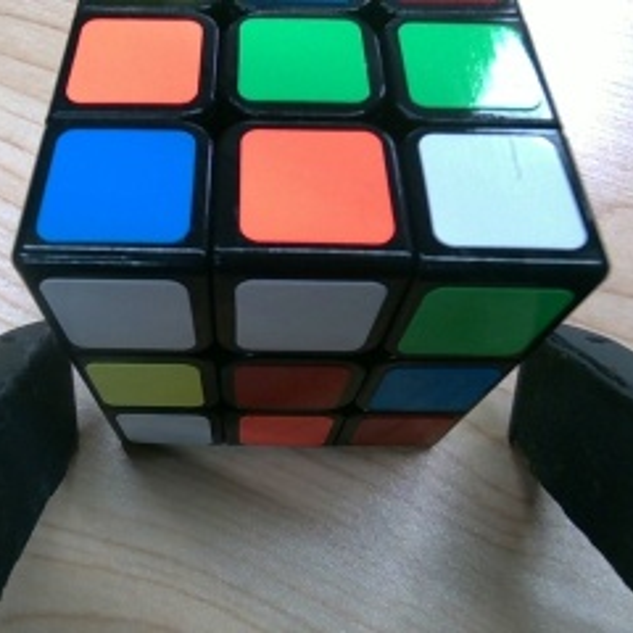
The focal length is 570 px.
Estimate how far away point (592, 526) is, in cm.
7.4
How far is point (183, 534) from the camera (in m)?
0.10
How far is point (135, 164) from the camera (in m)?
0.05
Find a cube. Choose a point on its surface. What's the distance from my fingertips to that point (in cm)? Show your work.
Where the fingertips would meet: at (291, 360), depth ~ 11.2 cm
Cube: at (309, 199), depth ~ 5.1 cm
Forward = object depth - fingertip depth = 5.1 - 11.2 = -6.1 cm
Right of the fingertips ~ -0.3 cm
Down from the fingertips ~ -1.9 cm
Straight-line distance = sqrt(forward**2 + right**2 + down**2) = sqrt((-6.1)**2 + (-0.3)**2 + (-1.9)**2) = 6.4 cm
